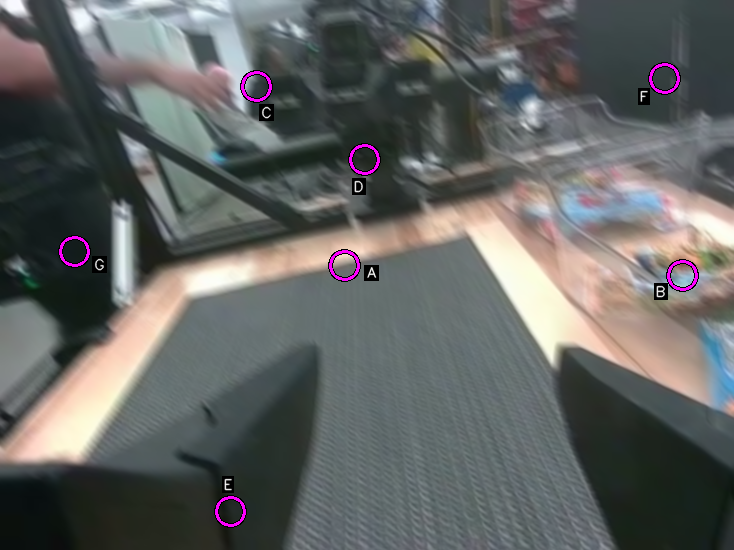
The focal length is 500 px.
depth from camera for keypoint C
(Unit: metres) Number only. 0.548
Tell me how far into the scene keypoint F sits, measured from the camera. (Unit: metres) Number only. 3.741
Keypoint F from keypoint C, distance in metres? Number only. 4.233
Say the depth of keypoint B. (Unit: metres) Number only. 0.336
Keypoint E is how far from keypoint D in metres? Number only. 0.680
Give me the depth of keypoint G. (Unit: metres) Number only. 0.792
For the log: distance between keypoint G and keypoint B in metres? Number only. 0.816
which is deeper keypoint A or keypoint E keypoint A
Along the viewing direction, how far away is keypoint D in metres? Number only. 0.714
